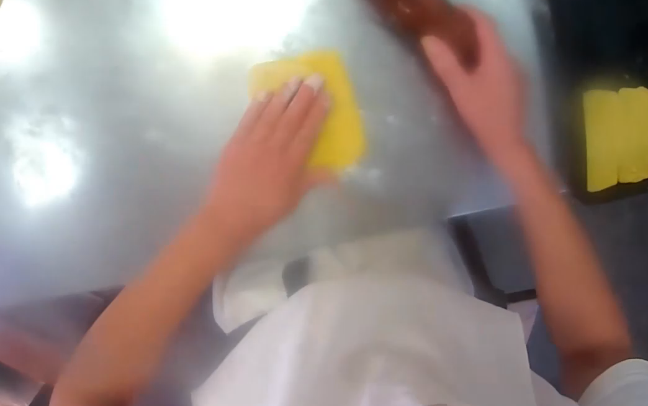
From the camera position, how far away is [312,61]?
1.238 feet

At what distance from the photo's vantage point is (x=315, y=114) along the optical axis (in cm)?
38.0

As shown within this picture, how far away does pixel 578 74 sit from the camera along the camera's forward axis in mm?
391

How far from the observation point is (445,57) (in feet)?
1.064

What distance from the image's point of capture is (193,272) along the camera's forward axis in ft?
1.106

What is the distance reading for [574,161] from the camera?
41.0cm

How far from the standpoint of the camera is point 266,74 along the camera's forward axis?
369 millimetres
